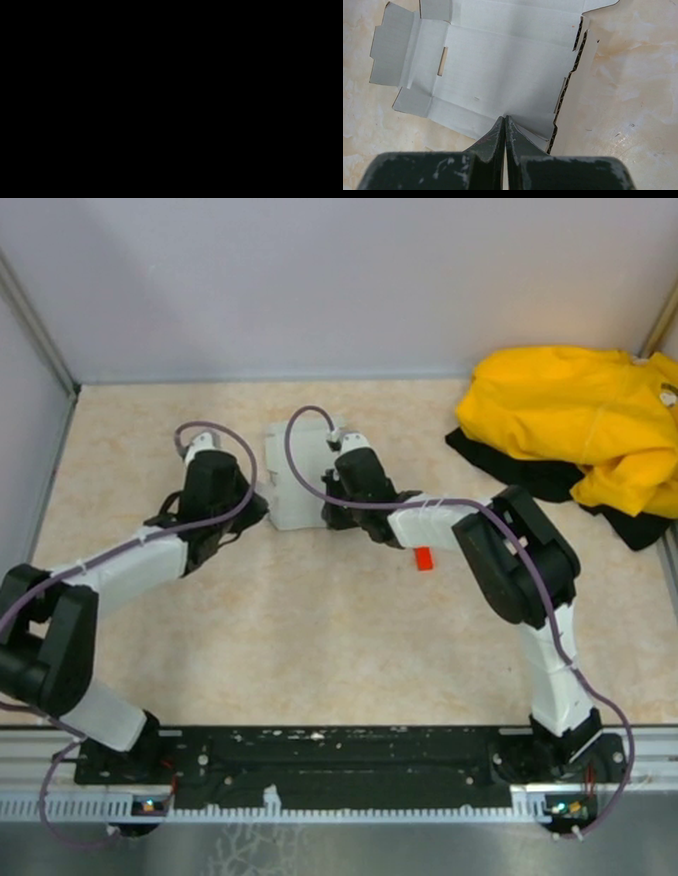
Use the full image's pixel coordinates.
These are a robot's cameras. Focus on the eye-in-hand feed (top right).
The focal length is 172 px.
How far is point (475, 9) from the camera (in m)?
0.15
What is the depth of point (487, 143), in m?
0.09
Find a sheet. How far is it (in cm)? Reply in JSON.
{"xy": [501, 67], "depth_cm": 14.6}
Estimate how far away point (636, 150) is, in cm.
11.8
